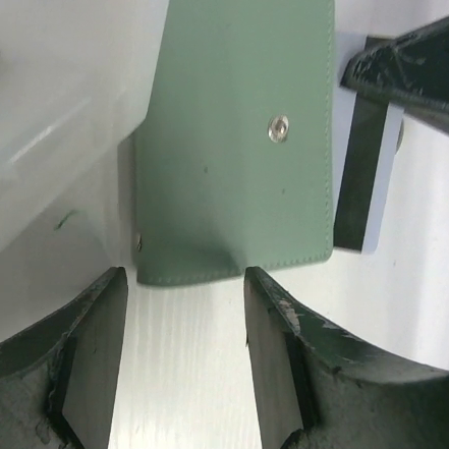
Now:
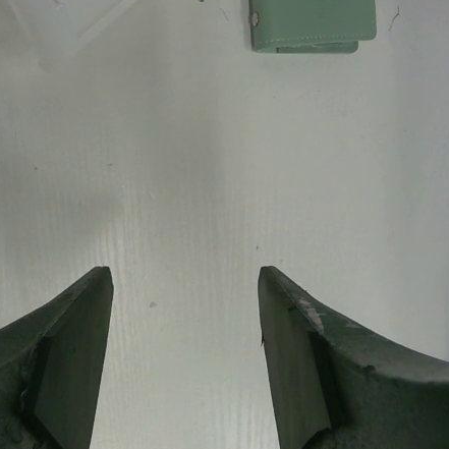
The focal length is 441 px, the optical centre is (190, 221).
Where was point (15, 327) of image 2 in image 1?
on the gripper
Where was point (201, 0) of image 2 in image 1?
[57, 231]
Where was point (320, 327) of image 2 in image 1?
on the gripper
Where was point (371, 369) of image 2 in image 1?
on the gripper
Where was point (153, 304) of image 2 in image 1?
out of view
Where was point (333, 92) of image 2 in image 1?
hidden
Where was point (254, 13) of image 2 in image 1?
[143, 237]
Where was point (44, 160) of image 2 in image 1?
out of view
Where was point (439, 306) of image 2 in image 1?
out of view
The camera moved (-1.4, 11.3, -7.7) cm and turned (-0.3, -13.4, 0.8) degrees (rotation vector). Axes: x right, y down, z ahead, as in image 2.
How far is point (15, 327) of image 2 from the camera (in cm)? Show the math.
Match in image 1: it moves with the camera, so can't triangulate
Estimated depth ≈ 9.3 cm
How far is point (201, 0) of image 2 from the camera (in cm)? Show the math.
Match in image 1: (57, 231)
Lens distortion: small
With the camera's turn undone = (57, 231) rotated by (0.3, 13.4, -0.8) degrees = (164, 229)
Shift in y = 229 - 0 = 229 px
Pixels from centre = 229 - 221 = 8 px
Depth = (focal length * move down - pixels from centre * move ahead) / shift = (441 * 11.3 - 8 * (-7.7)) / 229 = (4983.3 - (-61.6)) / 229 = 5044.9 / 229 = 22.0 cm
